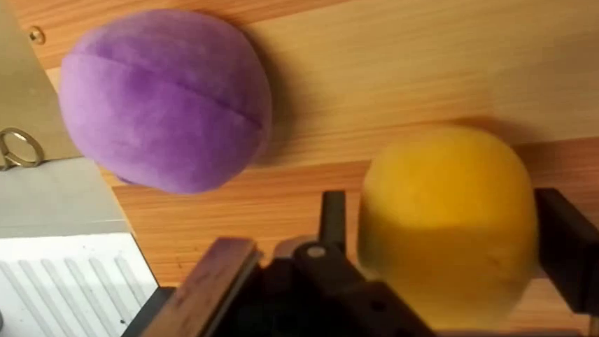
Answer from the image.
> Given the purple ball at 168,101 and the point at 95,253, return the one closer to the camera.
It looks like the purple ball at 168,101 is nearer.
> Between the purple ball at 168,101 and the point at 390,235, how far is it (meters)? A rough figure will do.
0.08 m
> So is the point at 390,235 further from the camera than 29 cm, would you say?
No
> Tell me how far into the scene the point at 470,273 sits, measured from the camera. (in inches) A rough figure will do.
Roughly 5 in.
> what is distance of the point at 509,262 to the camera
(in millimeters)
About 135 mm.
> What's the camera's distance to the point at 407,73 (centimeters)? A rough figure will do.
Roughly 18 cm from the viewpoint.
